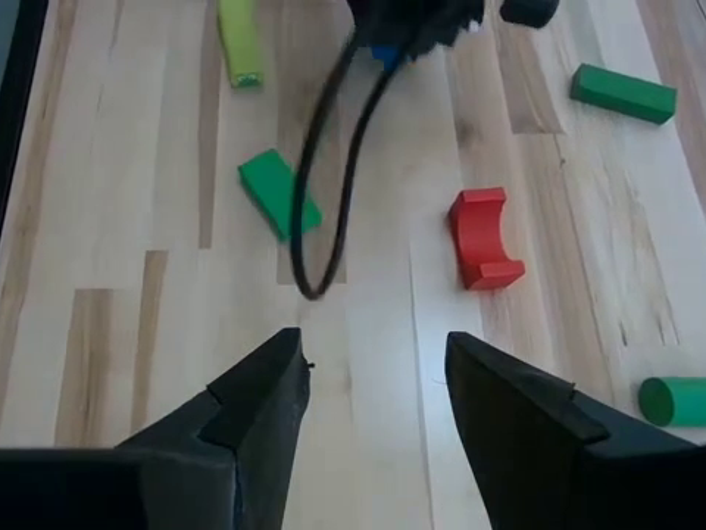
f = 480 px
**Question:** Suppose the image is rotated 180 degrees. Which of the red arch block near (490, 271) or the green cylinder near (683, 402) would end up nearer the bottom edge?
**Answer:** the red arch block

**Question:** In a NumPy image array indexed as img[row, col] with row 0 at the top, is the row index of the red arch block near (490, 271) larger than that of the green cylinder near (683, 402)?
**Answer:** no

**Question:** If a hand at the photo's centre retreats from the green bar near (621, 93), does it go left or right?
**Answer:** left

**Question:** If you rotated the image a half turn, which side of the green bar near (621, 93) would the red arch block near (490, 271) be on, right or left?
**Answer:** right

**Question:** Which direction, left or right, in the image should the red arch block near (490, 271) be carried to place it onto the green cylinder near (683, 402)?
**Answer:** right

